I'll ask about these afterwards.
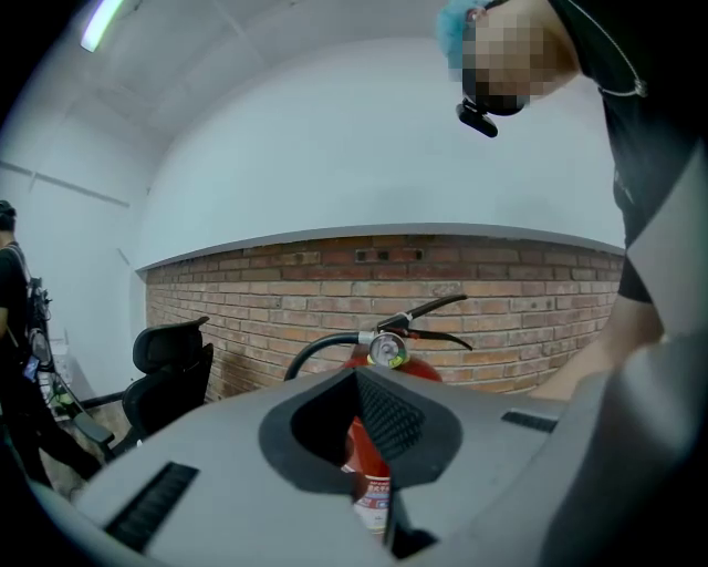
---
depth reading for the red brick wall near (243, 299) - 69 centimeters
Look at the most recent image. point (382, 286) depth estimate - 56 centimeters
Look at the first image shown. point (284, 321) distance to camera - 63 centimeters
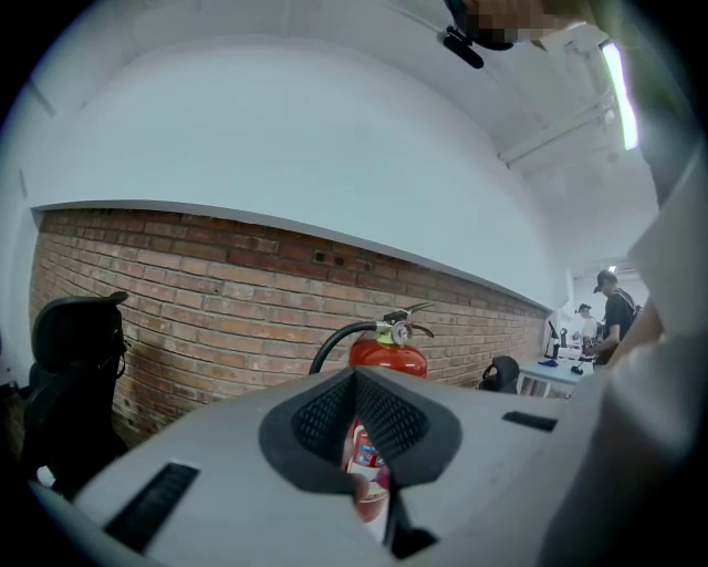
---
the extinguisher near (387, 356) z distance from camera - 22 centimeters
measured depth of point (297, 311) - 57 centimeters
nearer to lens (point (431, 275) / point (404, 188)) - Point (404, 188)
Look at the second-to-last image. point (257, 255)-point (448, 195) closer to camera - Point (448, 195)
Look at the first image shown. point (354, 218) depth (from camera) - 44 centimeters
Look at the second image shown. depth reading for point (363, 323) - 25 centimeters
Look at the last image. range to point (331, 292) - 62 centimeters
